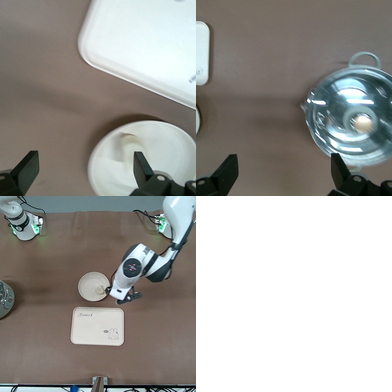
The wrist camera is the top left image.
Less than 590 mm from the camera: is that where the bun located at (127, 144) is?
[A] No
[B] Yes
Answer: B
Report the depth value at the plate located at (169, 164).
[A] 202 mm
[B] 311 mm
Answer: B
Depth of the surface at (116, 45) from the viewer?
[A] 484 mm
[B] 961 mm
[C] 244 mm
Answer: C
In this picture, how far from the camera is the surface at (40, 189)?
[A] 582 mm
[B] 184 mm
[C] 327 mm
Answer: C
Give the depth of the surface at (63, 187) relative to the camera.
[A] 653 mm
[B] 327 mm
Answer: B
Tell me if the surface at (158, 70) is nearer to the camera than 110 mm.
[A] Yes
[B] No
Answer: B
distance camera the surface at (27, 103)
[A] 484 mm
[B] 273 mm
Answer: B
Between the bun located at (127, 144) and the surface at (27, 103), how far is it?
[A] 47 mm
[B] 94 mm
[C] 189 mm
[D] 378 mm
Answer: C
